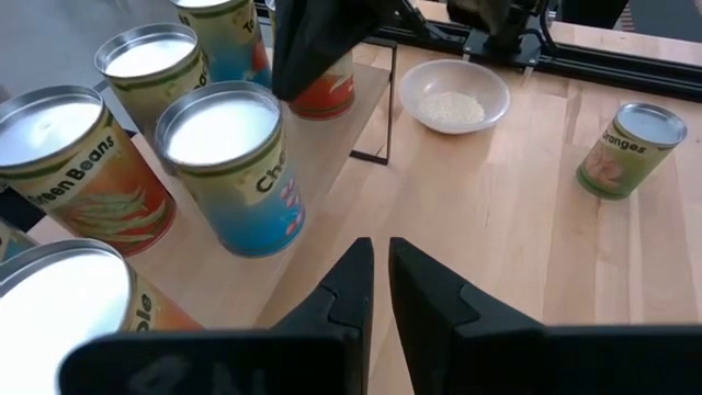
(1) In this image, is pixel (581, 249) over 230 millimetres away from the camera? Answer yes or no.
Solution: Yes
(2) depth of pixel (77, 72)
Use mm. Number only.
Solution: 2183
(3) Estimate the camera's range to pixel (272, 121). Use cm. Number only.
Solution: 19.0
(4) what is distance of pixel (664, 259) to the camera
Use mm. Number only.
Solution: 394
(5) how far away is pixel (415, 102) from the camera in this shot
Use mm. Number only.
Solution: 540
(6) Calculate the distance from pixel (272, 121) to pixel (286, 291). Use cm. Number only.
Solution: 24.2
